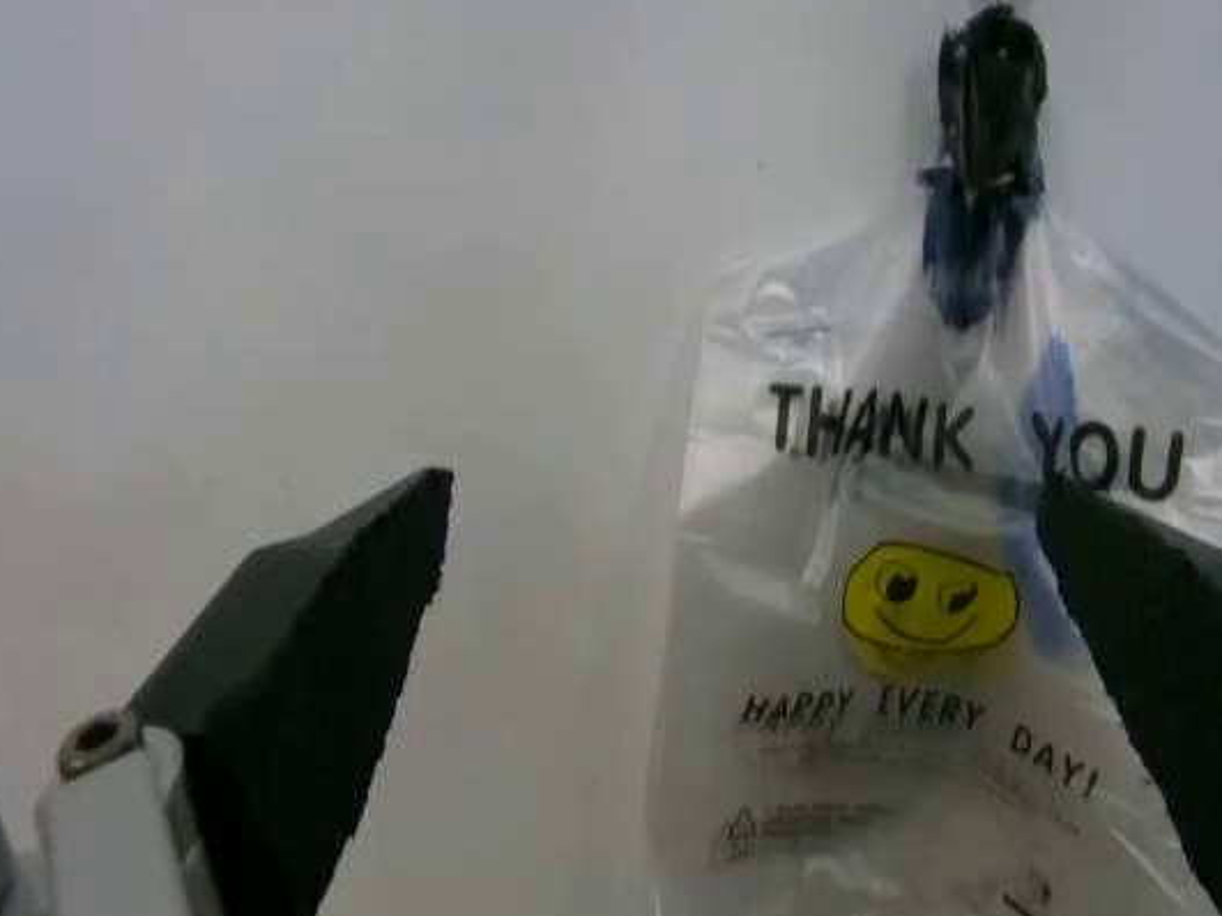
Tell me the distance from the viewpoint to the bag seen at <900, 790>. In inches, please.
17.8 inches.
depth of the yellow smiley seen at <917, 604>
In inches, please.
16.7 inches.
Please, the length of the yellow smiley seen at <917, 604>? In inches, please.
4.0 inches.
